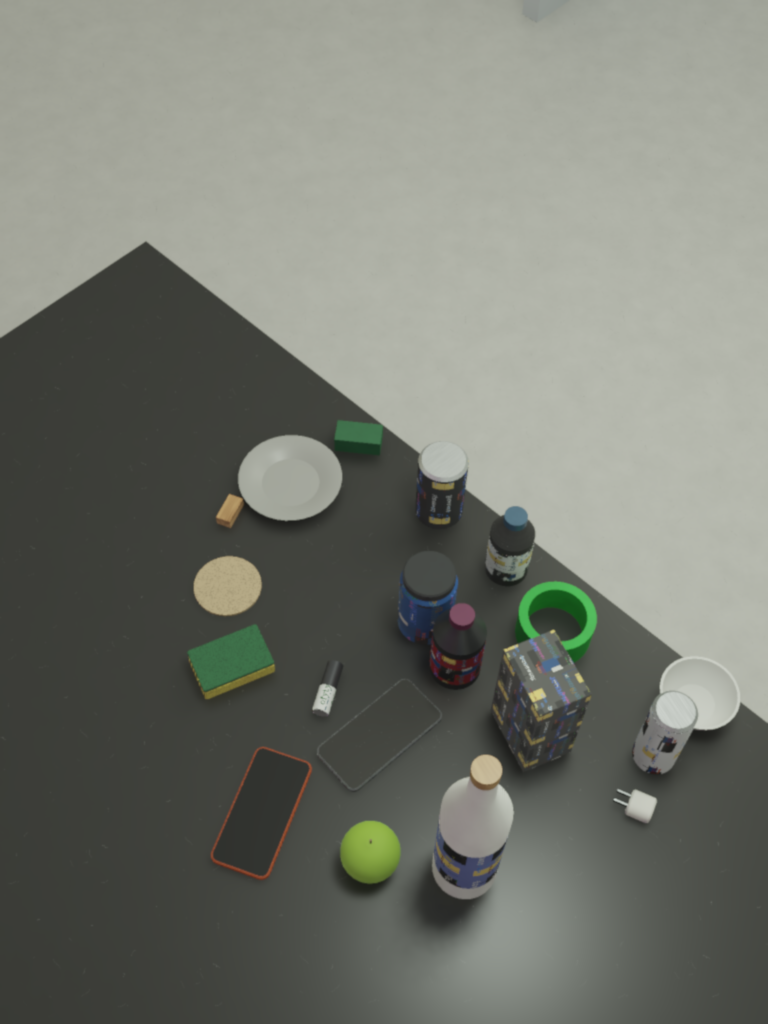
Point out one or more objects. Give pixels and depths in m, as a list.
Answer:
- sponge (231, 661): 1.586 m
- phone (261, 813): 1.497 m

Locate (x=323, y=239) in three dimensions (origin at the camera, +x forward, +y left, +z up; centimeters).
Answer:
(310.1, 14.9, 67.1)

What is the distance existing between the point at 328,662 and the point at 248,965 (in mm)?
378

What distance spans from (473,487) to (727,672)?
1.18m

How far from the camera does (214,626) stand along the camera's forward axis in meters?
1.64

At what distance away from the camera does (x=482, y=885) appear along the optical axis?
56.01 inches

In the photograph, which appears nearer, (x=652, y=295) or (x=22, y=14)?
(x=652, y=295)

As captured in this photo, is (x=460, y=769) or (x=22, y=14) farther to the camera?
(x=22, y=14)

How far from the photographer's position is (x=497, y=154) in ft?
10.77

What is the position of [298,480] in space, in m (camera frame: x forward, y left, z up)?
(1.767, 0.120, 0.044)

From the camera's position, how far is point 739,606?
255.3 cm

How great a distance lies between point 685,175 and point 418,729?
2166mm

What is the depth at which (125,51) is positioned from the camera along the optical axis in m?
3.48

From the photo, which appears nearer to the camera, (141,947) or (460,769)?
(141,947)

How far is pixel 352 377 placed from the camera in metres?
2.86

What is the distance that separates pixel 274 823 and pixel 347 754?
0.12m

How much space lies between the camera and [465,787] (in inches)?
50.50

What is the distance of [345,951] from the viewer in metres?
1.42
